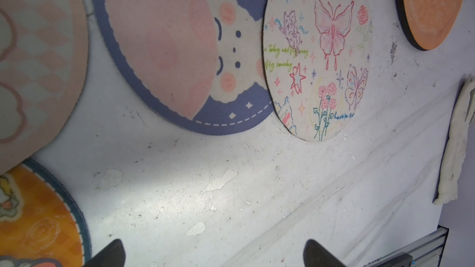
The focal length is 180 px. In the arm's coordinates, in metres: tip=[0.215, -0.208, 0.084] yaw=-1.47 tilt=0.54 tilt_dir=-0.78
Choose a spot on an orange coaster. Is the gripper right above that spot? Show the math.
Orange coaster: at (28, 246)
Where the gripper would land: (185, 201)
Error right in the picture: about -0.101 m
Error up in the picture: about -0.009 m
Picture right, in the arm's axes = (cos(yaw), sin(yaw)) = (cos(-1.47), sin(-1.47)) = (0.101, -0.995)
Picture up, in the arm's axes = (-sin(yaw), cos(yaw)) = (0.995, 0.101)
Move = error right * picture right + error up * picture up = -0.101 * (0.101, -0.995) + (-0.009) * (0.995, 0.101) = (-0.019, 0.100) m
Target = tip + move = (0.215, -0.208) + (-0.019, 0.100) = (0.196, -0.108) m
Length of the move = sqrt((-0.019)^2 + 0.100^2) = 0.102 m
Lined up (within 0.02 m)? 0.102 >= 0.02, so no
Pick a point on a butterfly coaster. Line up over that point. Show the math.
Butterfly coaster: at (318, 26)
Where the gripper would land: (185, 201)
Error right in the picture: about 0.144 m
Error up in the picture: about 0.155 m
Picture right, in the arm's axes = (cos(yaw), sin(yaw)) = (cos(-1.47), sin(-1.47)) = (0.101, -0.995)
Picture up, in the arm's axes = (-sin(yaw), cos(yaw)) = (0.995, 0.101)
Move = error right * picture right + error up * picture up = 0.144 * (0.101, -0.995) + 0.155 * (0.995, 0.101) = (0.169, -0.128) m
Target = tip + move = (0.215, -0.208) + (0.169, -0.128) = (0.384, -0.336) m
Length of the move = sqrt(0.169^2 + (-0.128)^2) = 0.212 m
Lined up to begin with (within 0.02 m)? 0.212 >= 0.02, so no
